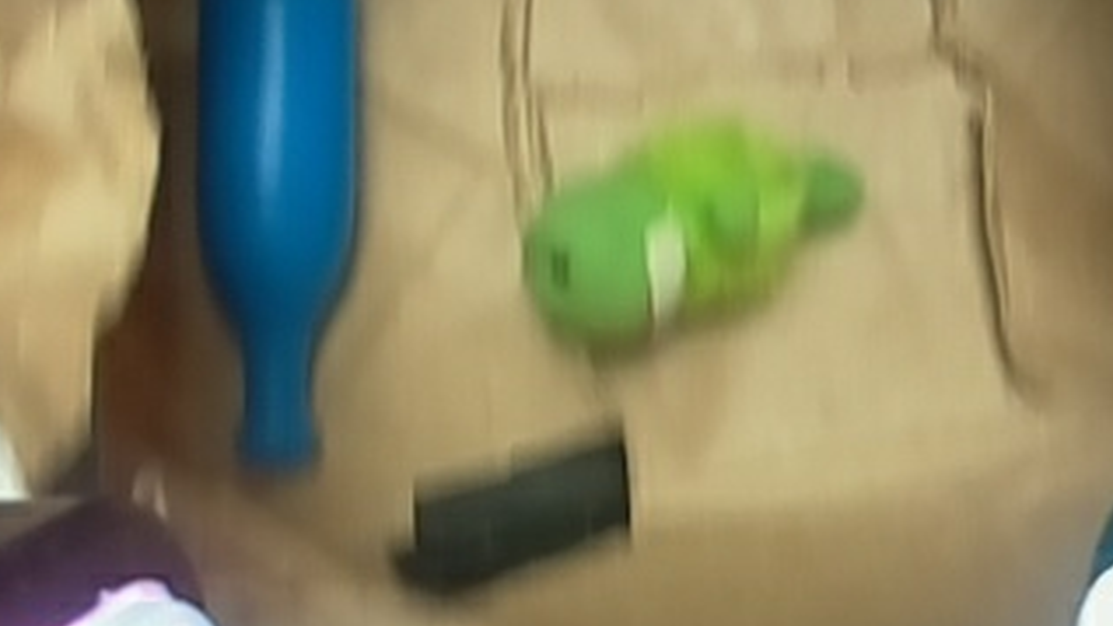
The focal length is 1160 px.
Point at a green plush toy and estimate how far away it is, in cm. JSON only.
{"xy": [680, 232], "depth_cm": 23.4}
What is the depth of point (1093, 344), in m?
0.268
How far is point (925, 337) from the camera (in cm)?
26.9
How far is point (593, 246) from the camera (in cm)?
22.9
